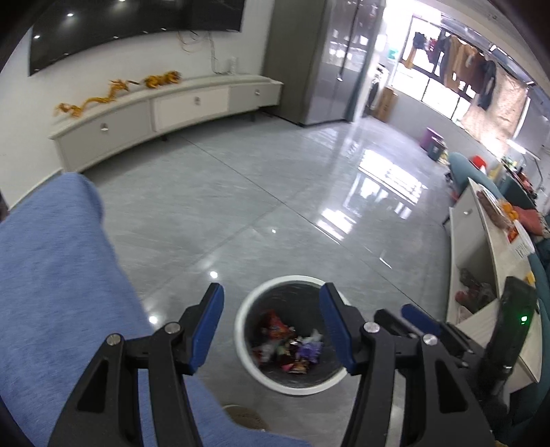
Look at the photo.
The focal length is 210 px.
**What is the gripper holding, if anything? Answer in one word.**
Nothing

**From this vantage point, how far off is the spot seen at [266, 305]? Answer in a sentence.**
The spot seen at [266, 305] sits about 0.484 m away.

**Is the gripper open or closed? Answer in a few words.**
It is open

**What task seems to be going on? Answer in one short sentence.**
The gripper seems to be putting rubbish into a round bin on the floor.

